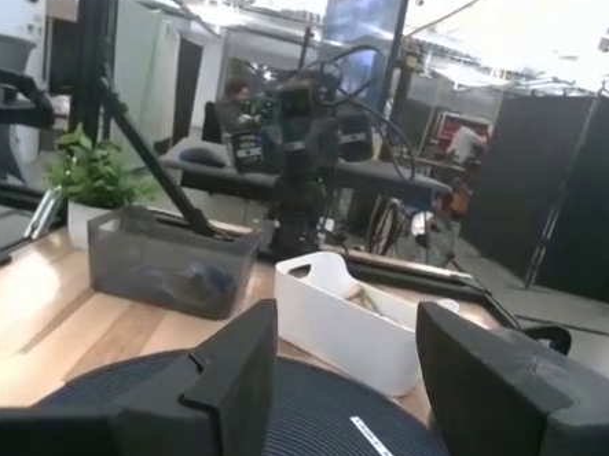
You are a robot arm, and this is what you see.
**With respect to the gripper, is the white bin at column 358, row 339 located on the left or on the right?
a) right
b) left**
a)

**how much further does the gripper need to advance to be level with the white bin at column 358, row 339
a) 30cm
b) 17cm**
a)

**Find how much the white bin at column 358, row 339 is above or below the end effector axis, per the wrist camera.
a) 20cm down
b) 20cm up**
a)

